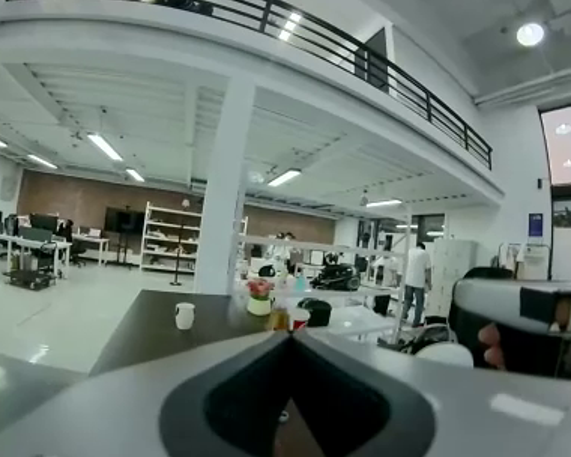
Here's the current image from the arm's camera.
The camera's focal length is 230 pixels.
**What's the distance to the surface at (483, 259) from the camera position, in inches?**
154.5 in

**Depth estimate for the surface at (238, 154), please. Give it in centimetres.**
151.8 cm

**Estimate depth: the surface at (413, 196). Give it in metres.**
5.072 m

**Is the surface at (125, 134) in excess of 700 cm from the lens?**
No

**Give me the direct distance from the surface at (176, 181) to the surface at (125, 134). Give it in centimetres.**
257.4 cm

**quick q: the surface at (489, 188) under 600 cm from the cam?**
Yes

